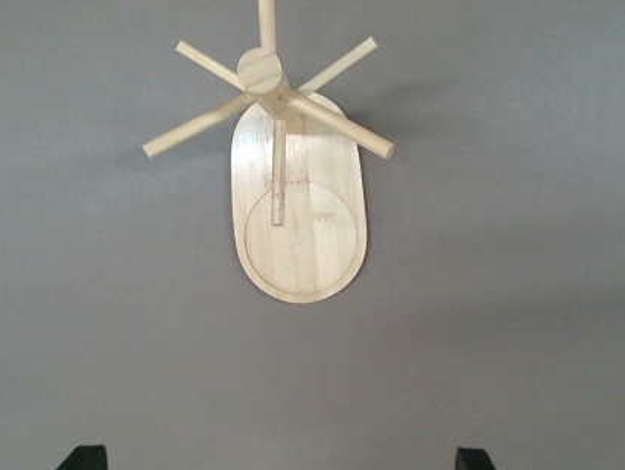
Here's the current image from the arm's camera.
range to point (587, 50) (centimetres):
60.3
point (587, 50) to point (123, 189) straight line (centimetres):
50.0
dist point (151, 169) to point (358, 285) (centimetres):
25.0
